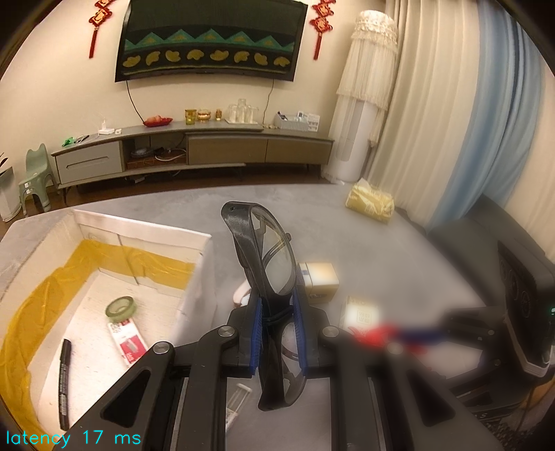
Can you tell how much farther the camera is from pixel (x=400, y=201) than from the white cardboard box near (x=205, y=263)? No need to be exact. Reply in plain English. Pixel (x=400, y=201) sits 148 centimetres further back.
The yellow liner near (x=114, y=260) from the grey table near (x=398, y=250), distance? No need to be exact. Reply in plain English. It's about 56 centimetres.
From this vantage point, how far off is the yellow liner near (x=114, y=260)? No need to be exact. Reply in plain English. Roughly 24 centimetres.
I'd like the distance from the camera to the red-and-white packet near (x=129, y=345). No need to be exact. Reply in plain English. Looks like 18 centimetres.
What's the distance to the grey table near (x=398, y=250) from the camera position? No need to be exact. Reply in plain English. Somewhere near 45 centimetres.
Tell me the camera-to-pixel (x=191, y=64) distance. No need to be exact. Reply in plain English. Approximately 107 centimetres.
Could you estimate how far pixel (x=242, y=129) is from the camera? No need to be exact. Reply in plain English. Maybe 135 centimetres.
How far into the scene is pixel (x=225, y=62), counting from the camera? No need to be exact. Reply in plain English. It's about 116 centimetres away.
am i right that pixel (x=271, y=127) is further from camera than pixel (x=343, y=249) Yes.
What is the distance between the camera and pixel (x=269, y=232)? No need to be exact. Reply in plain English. 13 centimetres, roughly.
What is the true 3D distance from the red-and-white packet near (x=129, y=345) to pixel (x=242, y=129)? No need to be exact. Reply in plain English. Somewhere around 146 centimetres.
